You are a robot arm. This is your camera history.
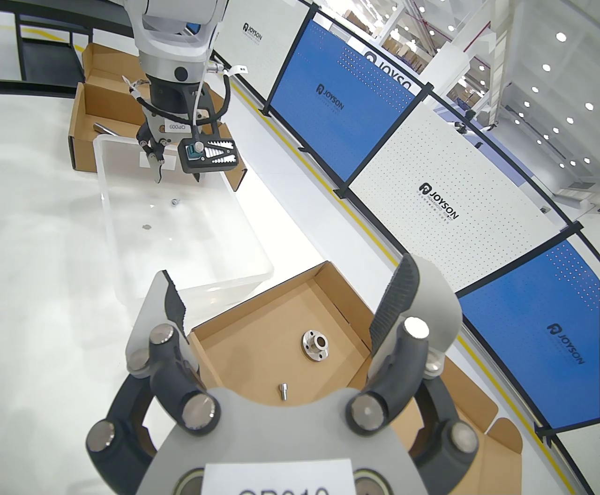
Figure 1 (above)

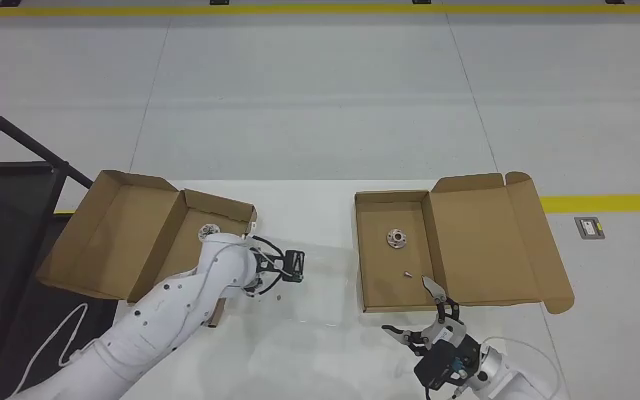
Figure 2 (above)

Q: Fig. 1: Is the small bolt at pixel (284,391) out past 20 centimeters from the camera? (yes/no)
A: yes
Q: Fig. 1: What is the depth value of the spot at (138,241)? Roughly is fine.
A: 34 centimeters
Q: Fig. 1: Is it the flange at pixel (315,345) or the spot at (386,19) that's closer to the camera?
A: the flange at pixel (315,345)
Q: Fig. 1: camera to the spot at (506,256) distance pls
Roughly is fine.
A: 109 centimeters
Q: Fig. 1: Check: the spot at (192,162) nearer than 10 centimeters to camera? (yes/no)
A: no
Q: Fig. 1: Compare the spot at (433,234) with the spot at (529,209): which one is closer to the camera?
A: the spot at (529,209)
